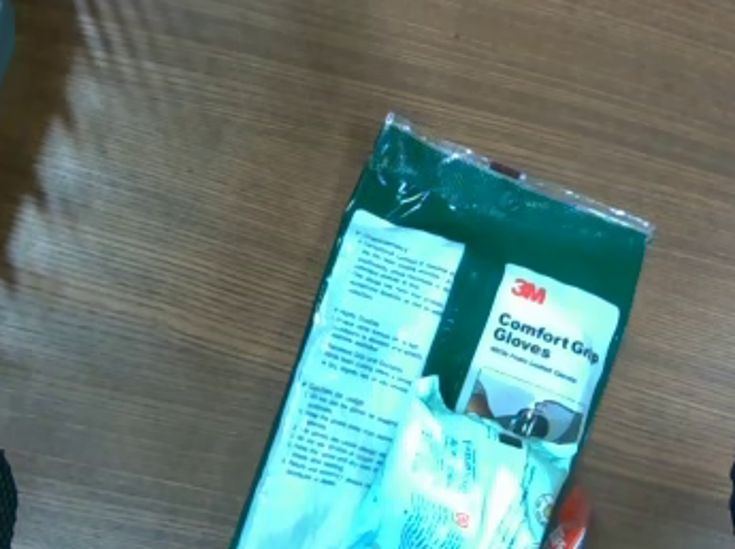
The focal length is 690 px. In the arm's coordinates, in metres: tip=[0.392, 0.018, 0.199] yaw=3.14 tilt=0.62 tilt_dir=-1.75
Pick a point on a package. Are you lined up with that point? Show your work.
Package: pixel (474, 296)
Going straight down, the gripper lands at: (313, 380)
Gap right in the picture ≈ 0.069 m
Gap up in the picture ≈ 0.036 m
Picture right, in the arm's axes = (cos(yaw), sin(yaw)) = (cos(3.14), sin(3.14)) = (-1.000, 0.002)
Picture up, in the arm's axes = (-sin(yaw), cos(yaw)) = (-0.002, -1.000)
Move = gap right · picture right + gap up · picture up = 0.069 · (-1.000, 0.002) + 0.036 · (-0.002, -1.000) = (-0.069, -0.036) m
New position = tip + move = (0.392, 0.018) + (-0.069, -0.036) = (0.323, -0.018) m
Distance to move = √((-0.069)² + (-0.036)²) = 0.078 m
Lined up (within 0.02 m)? 0.078 ≥ 0.02, so no
